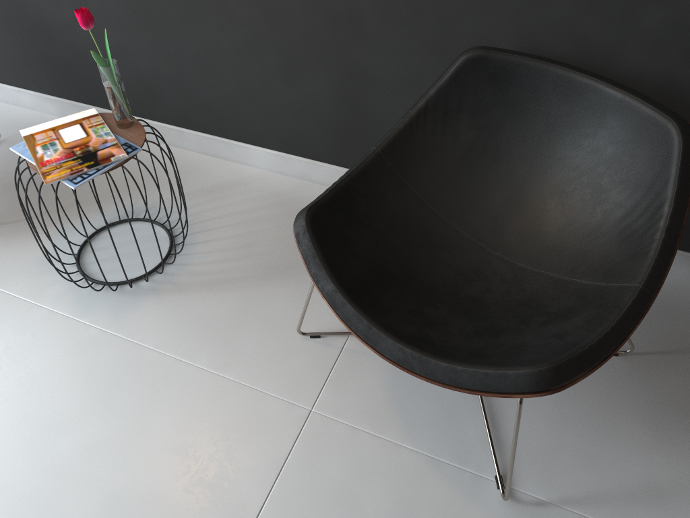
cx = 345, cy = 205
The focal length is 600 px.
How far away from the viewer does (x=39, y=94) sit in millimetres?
2573

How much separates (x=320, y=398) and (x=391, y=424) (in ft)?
0.65

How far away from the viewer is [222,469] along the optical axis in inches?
55.8

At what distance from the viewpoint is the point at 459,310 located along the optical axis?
1413 mm

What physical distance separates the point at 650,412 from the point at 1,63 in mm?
2736

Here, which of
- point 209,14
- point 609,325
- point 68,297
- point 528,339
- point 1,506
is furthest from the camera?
point 209,14

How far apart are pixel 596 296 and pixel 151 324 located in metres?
1.21

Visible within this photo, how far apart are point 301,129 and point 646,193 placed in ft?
3.82

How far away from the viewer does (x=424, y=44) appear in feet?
5.67

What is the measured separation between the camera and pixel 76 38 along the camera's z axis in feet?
7.48

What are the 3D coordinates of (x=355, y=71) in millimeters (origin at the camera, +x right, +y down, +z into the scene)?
(33, -424, 1876)

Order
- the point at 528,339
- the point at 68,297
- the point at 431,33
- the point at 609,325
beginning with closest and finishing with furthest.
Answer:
1. the point at 609,325
2. the point at 528,339
3. the point at 431,33
4. the point at 68,297

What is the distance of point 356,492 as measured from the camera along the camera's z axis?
138cm

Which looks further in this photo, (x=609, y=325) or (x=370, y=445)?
(x=370, y=445)

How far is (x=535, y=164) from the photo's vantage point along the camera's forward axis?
1.57 m

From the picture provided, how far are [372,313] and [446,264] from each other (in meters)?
0.31

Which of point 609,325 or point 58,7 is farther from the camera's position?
point 58,7

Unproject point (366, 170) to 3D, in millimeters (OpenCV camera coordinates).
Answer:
(58, -94, 1578)

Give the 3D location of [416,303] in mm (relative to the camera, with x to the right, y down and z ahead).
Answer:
(169, 233, 1416)

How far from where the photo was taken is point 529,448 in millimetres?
1449

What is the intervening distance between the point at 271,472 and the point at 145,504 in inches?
11.4

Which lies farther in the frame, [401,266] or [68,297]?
[68,297]

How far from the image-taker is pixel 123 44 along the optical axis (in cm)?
220
